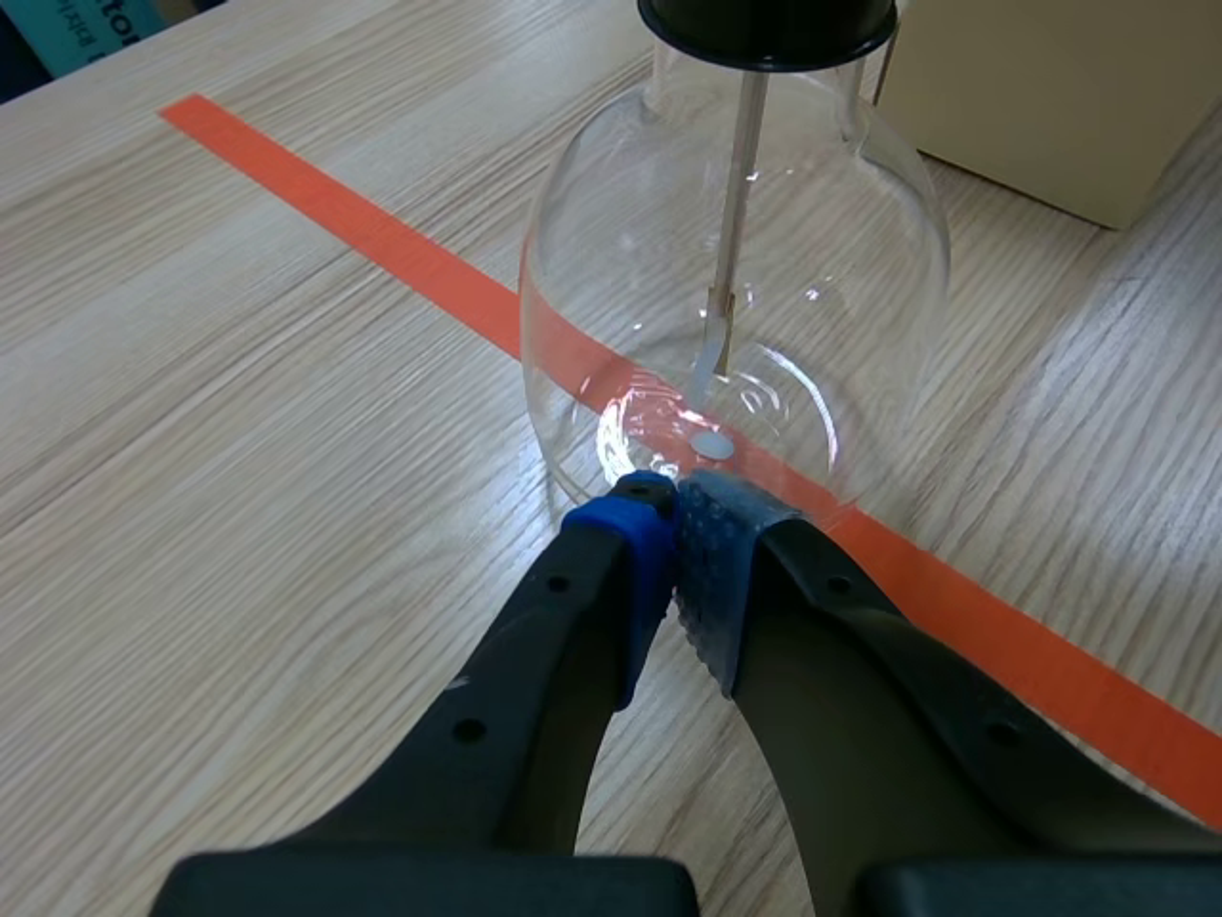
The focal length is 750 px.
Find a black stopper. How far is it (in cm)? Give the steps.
Location: (778, 37)
Endpoints: (657, 36), (890, 36)
Size in pixels = 890 − 657 = 233 px
True size ≈ 3.5 cm
Depth = focal length × true size / size in pixels = 750 × 3.5 / 233 = 11.3 cm
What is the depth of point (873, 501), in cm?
19.8
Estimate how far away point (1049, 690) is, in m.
0.17
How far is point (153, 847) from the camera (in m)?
0.16
